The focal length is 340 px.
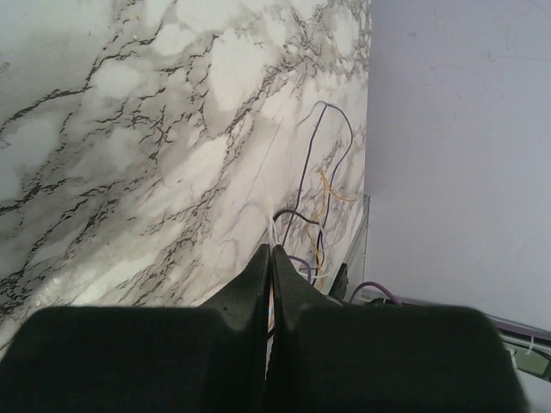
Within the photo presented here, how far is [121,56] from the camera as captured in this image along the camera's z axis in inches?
5.15

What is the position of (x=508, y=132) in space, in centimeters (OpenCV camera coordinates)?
(39.7, -12.9, 56.8)

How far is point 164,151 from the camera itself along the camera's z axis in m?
0.159

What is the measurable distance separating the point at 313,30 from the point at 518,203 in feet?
1.773

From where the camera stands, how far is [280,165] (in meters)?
0.280

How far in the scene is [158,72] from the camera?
14.9cm

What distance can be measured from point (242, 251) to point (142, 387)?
215mm

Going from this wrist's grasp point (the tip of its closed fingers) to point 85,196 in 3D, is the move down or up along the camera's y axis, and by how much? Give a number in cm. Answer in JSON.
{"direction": "up", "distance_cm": 2.2}

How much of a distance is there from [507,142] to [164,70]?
62.0cm

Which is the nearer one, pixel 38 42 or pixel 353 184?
pixel 38 42

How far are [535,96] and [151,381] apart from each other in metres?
0.681

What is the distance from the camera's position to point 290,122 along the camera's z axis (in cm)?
28.8

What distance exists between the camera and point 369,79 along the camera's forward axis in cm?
61.4

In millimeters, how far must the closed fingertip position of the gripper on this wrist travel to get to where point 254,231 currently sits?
108

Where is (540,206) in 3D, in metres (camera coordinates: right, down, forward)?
(0.480, -0.001, 0.604)

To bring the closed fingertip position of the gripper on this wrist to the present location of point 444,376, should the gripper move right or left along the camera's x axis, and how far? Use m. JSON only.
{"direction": "right", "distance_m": 0.021}

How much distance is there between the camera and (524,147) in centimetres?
56.8

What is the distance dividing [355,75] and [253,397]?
18.28 inches

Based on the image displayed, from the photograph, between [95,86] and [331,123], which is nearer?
[95,86]

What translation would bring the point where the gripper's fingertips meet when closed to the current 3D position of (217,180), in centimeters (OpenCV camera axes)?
(-2.8, -3.4, 5.2)

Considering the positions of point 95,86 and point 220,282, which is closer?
point 95,86

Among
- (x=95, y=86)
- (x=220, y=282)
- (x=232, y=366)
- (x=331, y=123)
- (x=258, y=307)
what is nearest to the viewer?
(x=232, y=366)

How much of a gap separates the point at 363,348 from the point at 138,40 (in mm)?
147

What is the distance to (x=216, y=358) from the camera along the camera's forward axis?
3.8cm

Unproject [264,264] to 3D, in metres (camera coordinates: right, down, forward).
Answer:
(-0.004, 0.019, 0.116)

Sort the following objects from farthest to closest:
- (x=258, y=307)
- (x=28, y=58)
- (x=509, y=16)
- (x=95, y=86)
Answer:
(x=509, y=16), (x=95, y=86), (x=28, y=58), (x=258, y=307)

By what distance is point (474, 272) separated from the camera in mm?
718
